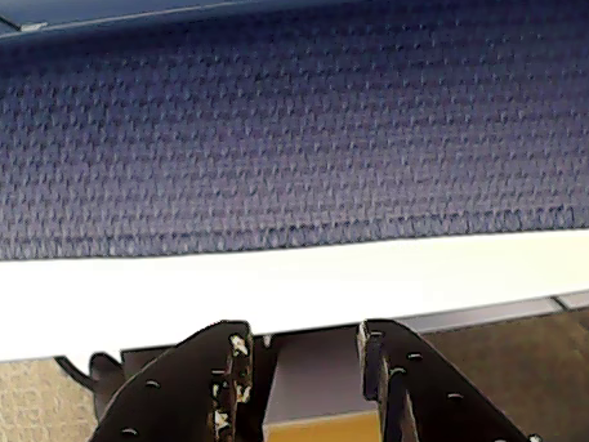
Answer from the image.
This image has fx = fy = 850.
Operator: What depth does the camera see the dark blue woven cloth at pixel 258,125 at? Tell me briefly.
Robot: Roughly 30.3 centimetres from the viewpoint.
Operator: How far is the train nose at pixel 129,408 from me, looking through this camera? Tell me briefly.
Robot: I can't find the train nose in this picture.
